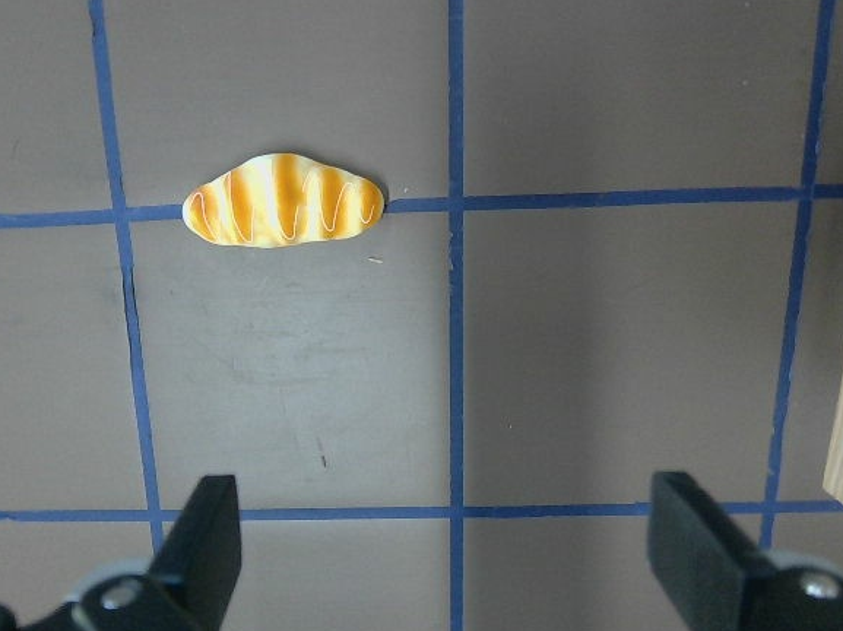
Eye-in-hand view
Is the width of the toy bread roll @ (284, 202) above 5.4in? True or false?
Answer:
False
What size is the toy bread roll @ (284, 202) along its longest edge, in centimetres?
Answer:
13.2
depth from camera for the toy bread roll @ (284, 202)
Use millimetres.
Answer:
451
